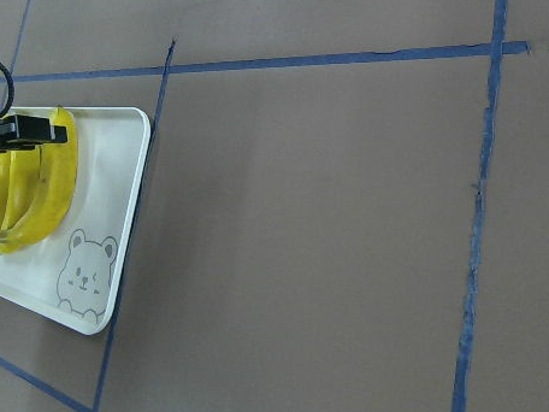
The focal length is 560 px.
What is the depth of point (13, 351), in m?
0.726
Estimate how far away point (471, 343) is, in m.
0.396
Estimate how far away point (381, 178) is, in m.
0.469
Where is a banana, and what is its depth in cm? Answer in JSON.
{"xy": [52, 202], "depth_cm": 71.0}
